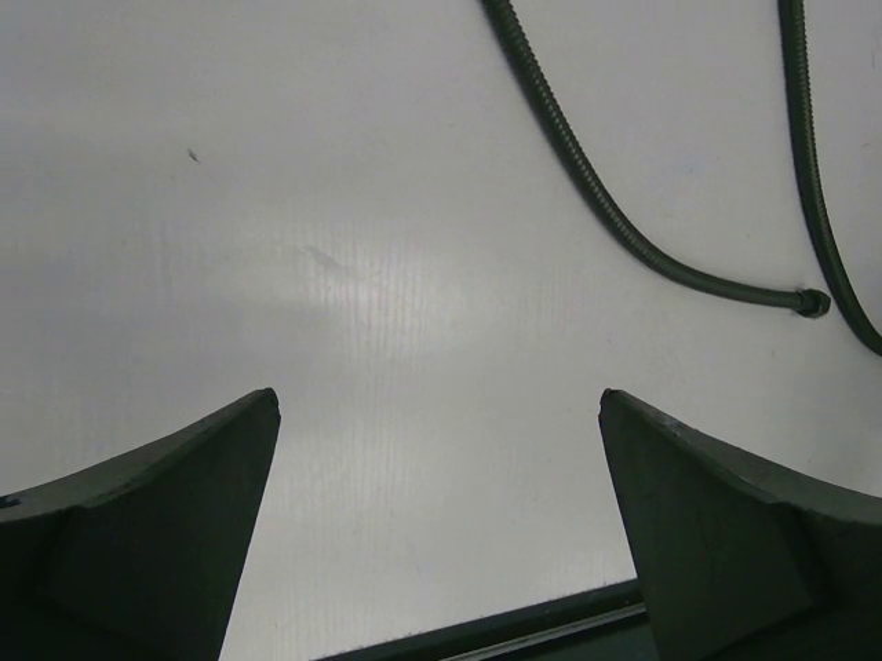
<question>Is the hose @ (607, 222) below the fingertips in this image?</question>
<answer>no</answer>
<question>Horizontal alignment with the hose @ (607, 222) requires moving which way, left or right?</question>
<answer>right</answer>
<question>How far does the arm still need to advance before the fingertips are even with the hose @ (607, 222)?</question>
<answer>7.7 inches</answer>
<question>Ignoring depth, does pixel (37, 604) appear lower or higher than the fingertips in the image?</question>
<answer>lower</answer>
